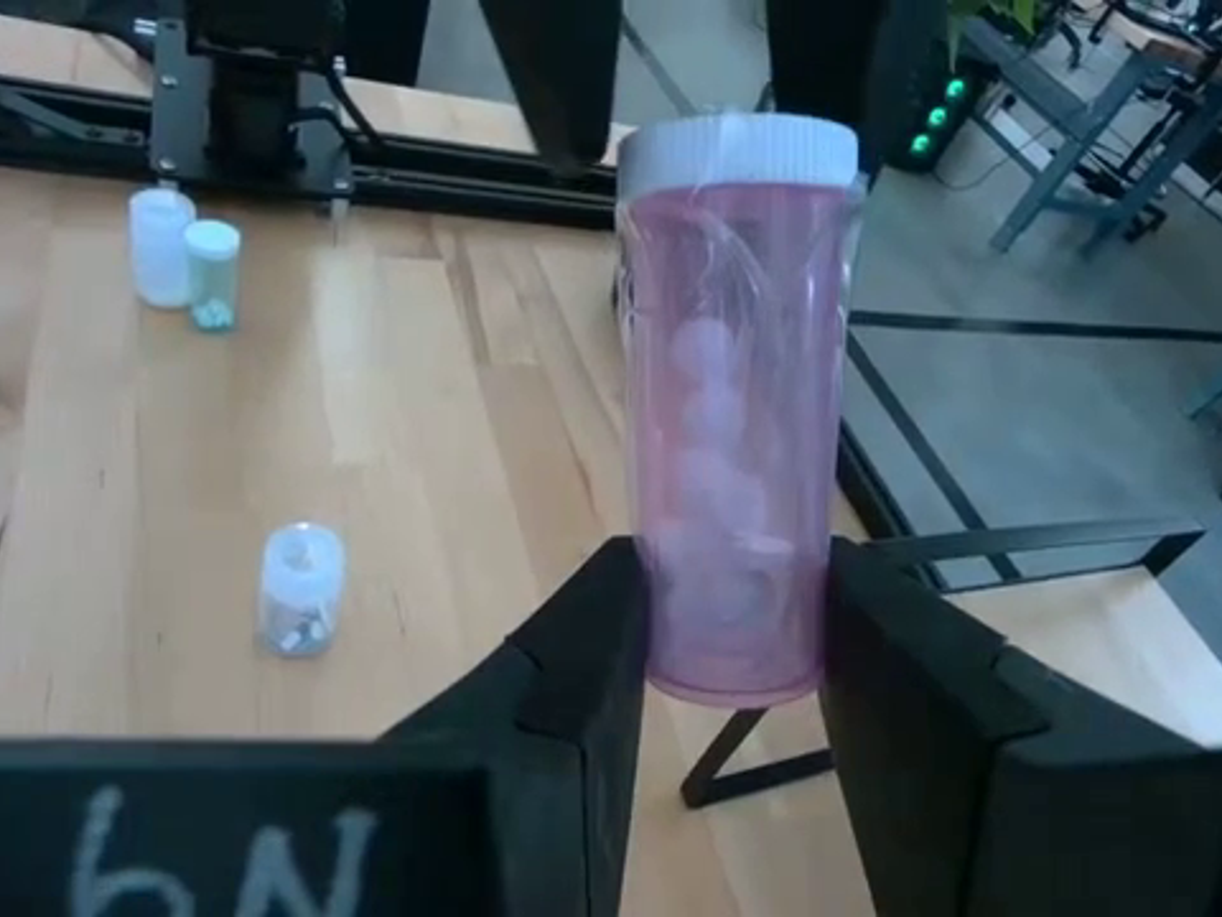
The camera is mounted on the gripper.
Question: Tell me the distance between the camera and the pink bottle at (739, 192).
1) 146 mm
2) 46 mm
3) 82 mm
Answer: 3

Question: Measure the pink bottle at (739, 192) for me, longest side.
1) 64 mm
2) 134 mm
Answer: 1

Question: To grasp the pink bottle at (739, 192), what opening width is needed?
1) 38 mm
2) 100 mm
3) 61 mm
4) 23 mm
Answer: 4

